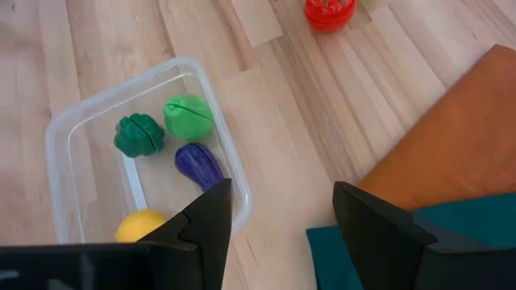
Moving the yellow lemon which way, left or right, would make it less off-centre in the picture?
right

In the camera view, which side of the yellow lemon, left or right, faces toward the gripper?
right

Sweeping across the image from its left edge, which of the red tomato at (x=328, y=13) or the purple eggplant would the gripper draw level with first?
the purple eggplant

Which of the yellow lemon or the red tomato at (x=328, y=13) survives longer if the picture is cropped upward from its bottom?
the red tomato

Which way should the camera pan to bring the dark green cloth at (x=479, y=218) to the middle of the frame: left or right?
right

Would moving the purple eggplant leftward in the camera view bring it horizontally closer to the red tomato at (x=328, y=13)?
no

